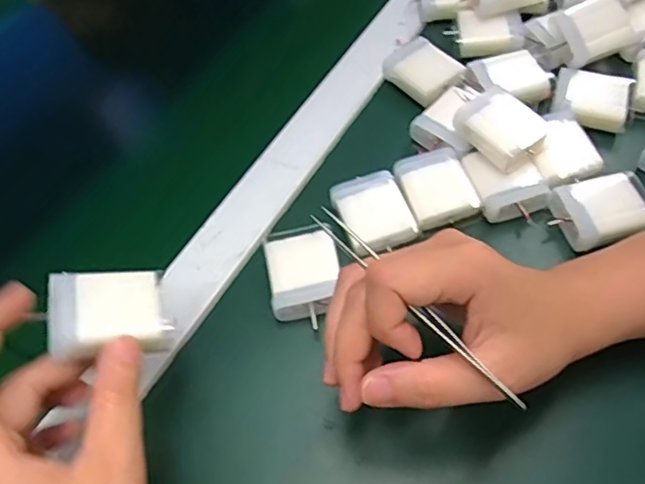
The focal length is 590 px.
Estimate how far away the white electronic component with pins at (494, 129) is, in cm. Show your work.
Edges: (466, 102), (529, 158)
Physical span ≈ 5.3 cm
Apparent span = √((529 − 466)² + (158 − 102)²) = 84 px
Distance = focal length × physical span ÷ apparent span = 590 × 5.3 ÷ 84 = 37.2 cm
